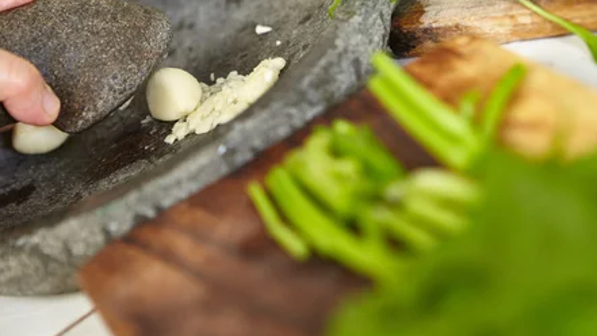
Give me the longest visible dimension of the green stem at (x=423, y=100). Round it.
I'd say 0.04m.
Compute the depth of the stone pestle at (x=75, y=54) in camera coordinates. Round it.
It's roughly 0.54m from the lens.
Checking: how far is the peeled garlic clove at (x=172, y=94) from my camera right now? Round it.
Approximately 0.55m.
how wide is the green stem at (x=423, y=100), more than 0.02m?
nope
